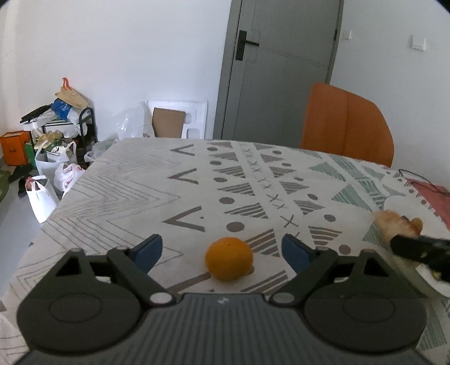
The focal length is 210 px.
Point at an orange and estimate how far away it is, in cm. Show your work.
Location: (228, 257)
Edge pixels: (208, 268), (250, 248)
Apparent size = √((250 − 208)² + (268 − 248)²) = 47 px
Physical size ≈ 3.8 cm
Distance from the camera = focal length × physical size ÷ apparent size = 210 × 3.8 ÷ 47 = 17.0 cm
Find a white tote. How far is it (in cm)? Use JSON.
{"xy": [44, 200], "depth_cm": 89.3}
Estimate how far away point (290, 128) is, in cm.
161.6
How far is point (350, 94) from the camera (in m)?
0.654
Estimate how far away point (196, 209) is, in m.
0.231
